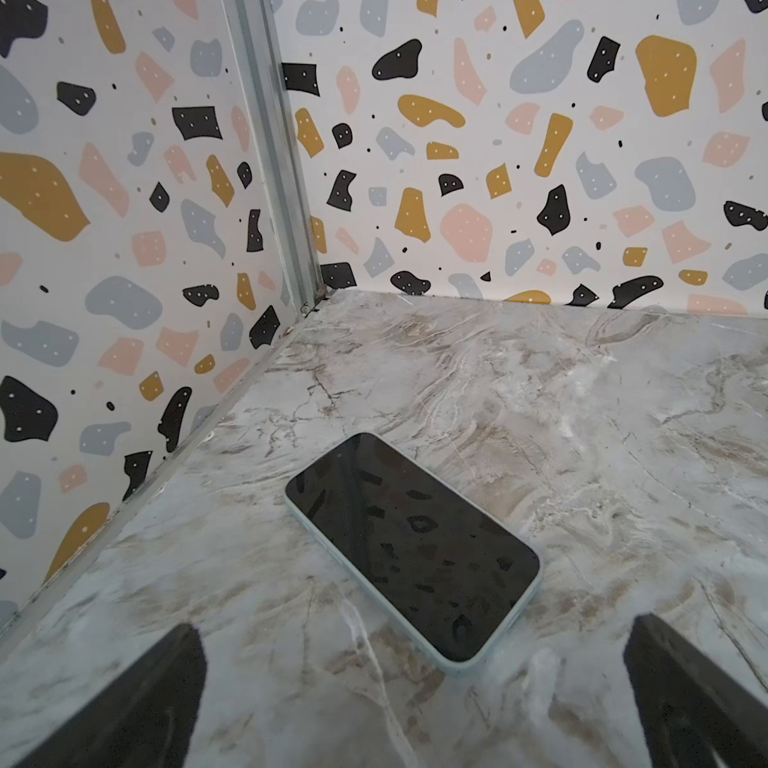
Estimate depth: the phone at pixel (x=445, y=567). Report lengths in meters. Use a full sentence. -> From the viewpoint of this photo, the phone is 0.223 m away.
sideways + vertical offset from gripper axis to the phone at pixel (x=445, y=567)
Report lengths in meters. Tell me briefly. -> You'd move 0.018 m to the right and 0.083 m down.
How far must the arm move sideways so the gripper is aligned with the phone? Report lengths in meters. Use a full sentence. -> Taken left-right from the claw, the phone is located 0.018 m to the right.
